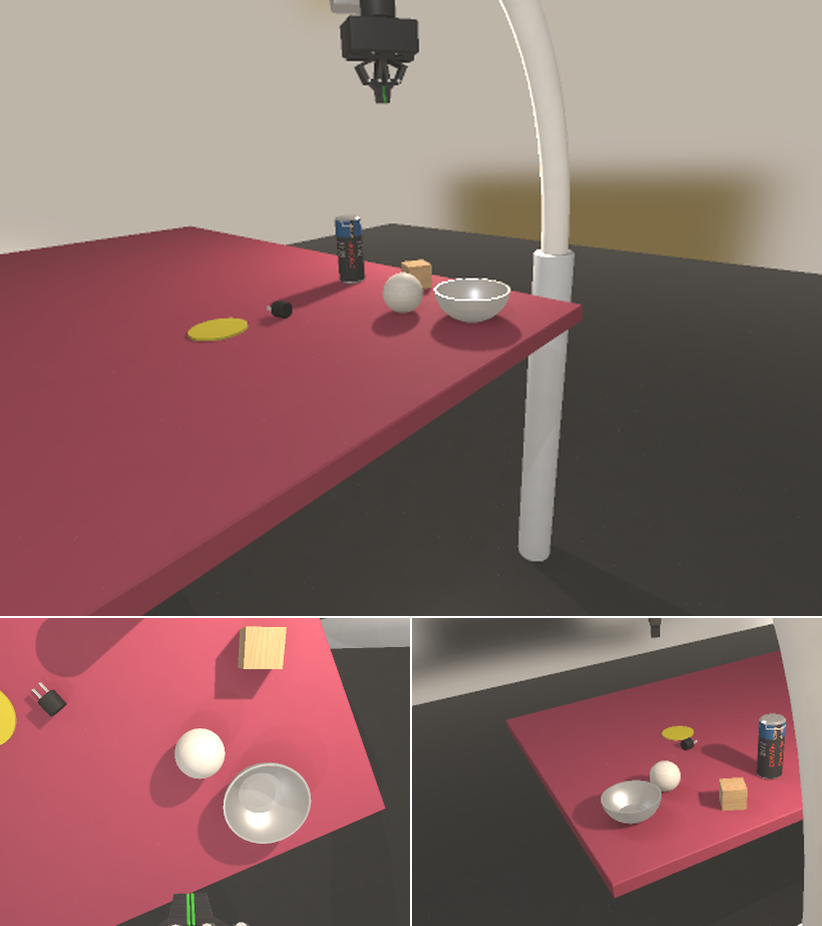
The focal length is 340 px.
From the viewpoint of this photo, the block at (262, 647) is 403 millimeters away.
Out of the plug at (50, 701) and the bowl at (267, 803), closest to the camera is the plug.
As far as I can tell, the ball at (200, 753) is 420 millimeters from the camera.
In camera coordinates, the point at (51, 888) has a depth of 549 millimeters.
When the point at (279, 911) and the point at (87, 707) are compared by distance to the camera, the closer is the point at (87, 707).
A string stretched from the block at (262, 647) to the ball at (200, 753) would measure 143 millimeters.
